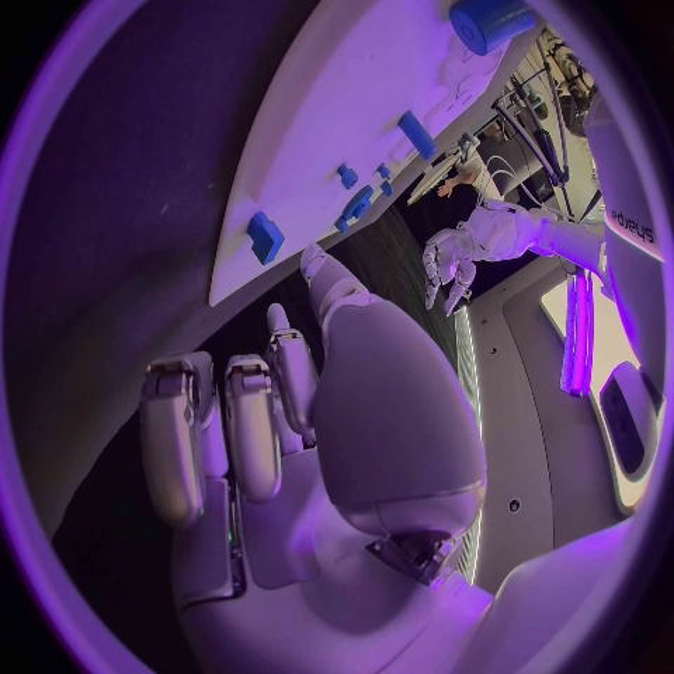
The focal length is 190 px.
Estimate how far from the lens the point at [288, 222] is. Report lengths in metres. Around 0.173 metres.
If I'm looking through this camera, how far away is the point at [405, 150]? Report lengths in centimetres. It's about 19.9 centimetres away.
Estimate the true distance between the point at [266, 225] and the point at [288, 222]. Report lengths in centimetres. Around 5.8 centimetres.
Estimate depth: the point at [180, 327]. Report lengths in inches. 6.2 inches or so.
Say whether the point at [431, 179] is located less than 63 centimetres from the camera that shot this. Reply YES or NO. NO
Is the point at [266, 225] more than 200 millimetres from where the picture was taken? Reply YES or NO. NO
